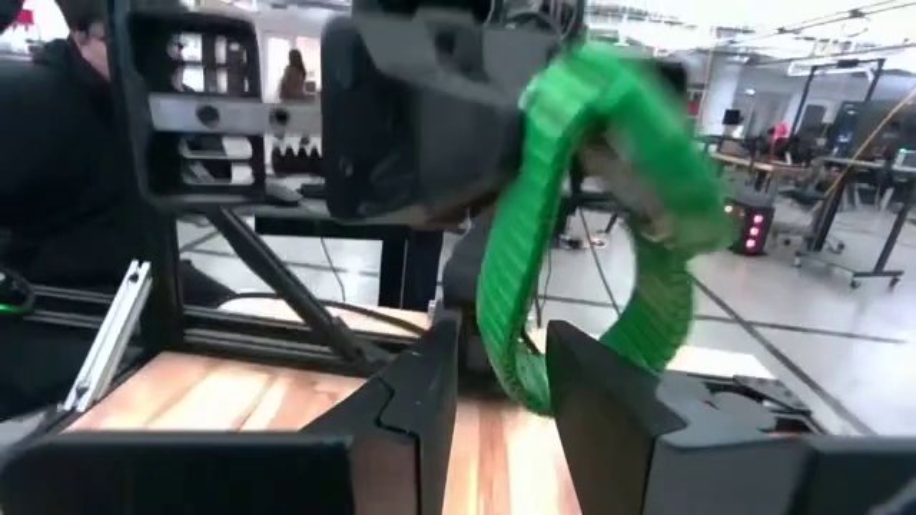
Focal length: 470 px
Find the offset of the ribbed green tape roll from the fingertip point, expressed in the gripper frame. Answer: Right 0.010 metres, then up 0.054 metres, then back 0.020 metres
